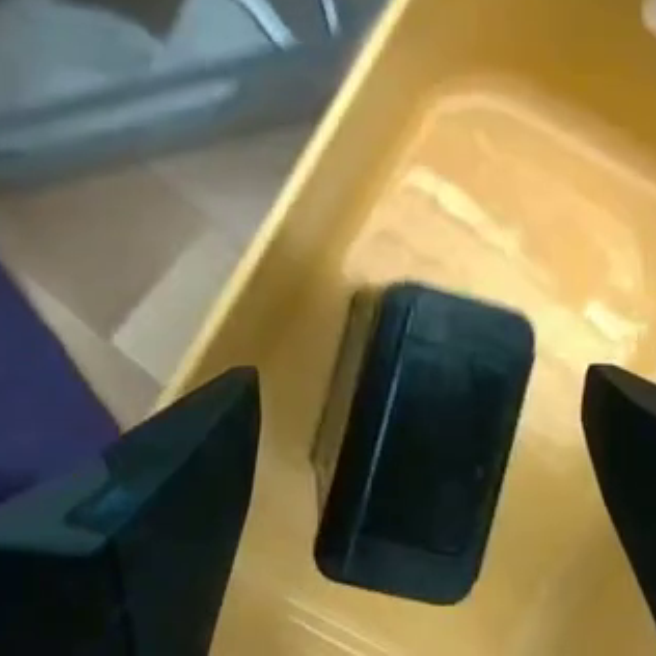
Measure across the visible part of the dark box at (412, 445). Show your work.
Physical size ≈ 5.8 cm
Opposite edges: (375, 590), (452, 292)
Size in pixels = √((452 - 375)² + (590 - 292)²) = 308 px
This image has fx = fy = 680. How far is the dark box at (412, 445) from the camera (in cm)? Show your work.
Distance from the camera = focal length × physical size / size in pixels = 680 × 5.8 / 308 = 12.8 cm
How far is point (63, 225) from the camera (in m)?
0.21
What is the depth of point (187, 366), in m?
0.13
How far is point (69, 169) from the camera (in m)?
0.21
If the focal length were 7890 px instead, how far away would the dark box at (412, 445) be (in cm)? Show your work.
Distance from the camera = focal length × physical size / size in pixels = 7890 × 5.8 / 308 = 148.6 cm
